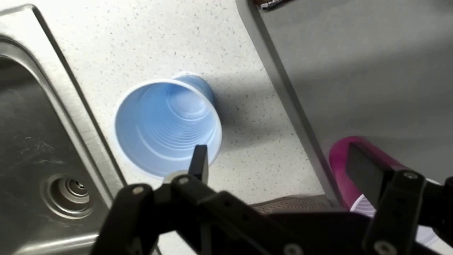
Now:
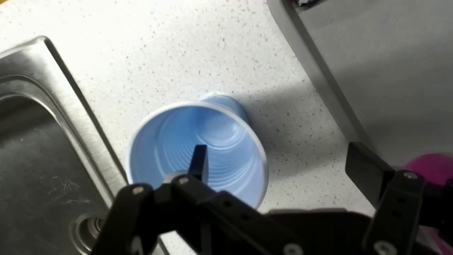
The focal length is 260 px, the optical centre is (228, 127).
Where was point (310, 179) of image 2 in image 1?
[260, 151]
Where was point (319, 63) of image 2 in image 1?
[274, 57]
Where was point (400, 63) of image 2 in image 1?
[335, 64]
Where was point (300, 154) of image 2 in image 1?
[254, 130]
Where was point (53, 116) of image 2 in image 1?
[37, 79]
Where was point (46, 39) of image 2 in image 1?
[34, 7]
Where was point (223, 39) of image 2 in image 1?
[197, 27]
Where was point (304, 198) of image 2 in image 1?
[254, 166]
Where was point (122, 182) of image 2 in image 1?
[100, 143]
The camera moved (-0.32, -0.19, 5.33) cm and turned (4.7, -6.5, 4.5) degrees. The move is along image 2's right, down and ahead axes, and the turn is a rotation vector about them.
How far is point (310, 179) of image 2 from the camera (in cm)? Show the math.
In image 1: (260, 151)
Lens distortion: small
Corrected for the turn = (260, 151) rotated by (-4.7, 6.5, -4.5) degrees = (294, 170)
Shift in x = 294 − 310 = -16 px
Pixels from centre = 294 − 228 = 66 px
Depth = (focal length × move right − pixels from centre × move ahead) ÷ shift = (260 × (-0.32) − 66 × 5.33) ÷ (-16) = (-83.2 − 351.78) ÷ (-16) = -434.98 ÷ (-16) = 27.2 cm
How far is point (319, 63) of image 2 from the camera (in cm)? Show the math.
In image 1: (274, 57)
Lens distortion: small
Corrected for the turn = (274, 57) rotated by (-4.7, 6.5, -4.5) degrees = (299, 73)
Shift in x = 299 − 319 = -20 px
Pixels from centre = 299 − 228 = 71 px
Depth = (focal length × move right − pixels from centre × move ahead) ÷ shift = (260 × (-0.32) − 71 × 5.33) ÷ (-20) = (-83.2 − 378.43) ÷ (-20) = -461.63 ÷ (-20) = 23.1 cm
